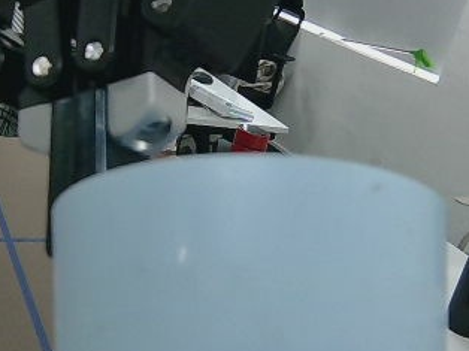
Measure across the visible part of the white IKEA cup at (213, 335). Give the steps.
True size ≈ 7.7 cm
Edge pixels: (55, 337), (443, 334)
Size in pixels = √((443 − 55)² + (337 − 334)²) = 388 px
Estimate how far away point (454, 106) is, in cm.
317.9
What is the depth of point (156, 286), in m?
0.121
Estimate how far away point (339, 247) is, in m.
0.122
